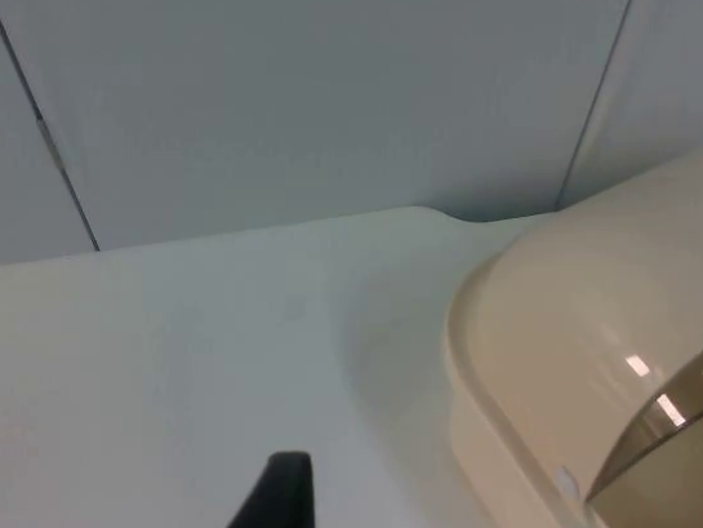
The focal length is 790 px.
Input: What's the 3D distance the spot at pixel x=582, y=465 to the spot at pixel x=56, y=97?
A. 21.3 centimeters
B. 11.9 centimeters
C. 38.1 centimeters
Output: C. 38.1 centimeters
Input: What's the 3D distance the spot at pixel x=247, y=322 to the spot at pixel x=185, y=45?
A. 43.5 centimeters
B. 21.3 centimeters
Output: B. 21.3 centimeters
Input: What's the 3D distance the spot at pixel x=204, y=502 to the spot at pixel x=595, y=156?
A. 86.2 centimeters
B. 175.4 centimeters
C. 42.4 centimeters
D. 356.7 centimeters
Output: C. 42.4 centimeters
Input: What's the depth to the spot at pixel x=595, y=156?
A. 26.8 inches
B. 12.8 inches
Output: A. 26.8 inches
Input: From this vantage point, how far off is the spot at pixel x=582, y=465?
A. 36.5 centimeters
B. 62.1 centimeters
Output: A. 36.5 centimeters
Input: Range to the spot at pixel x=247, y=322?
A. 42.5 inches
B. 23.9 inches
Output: B. 23.9 inches
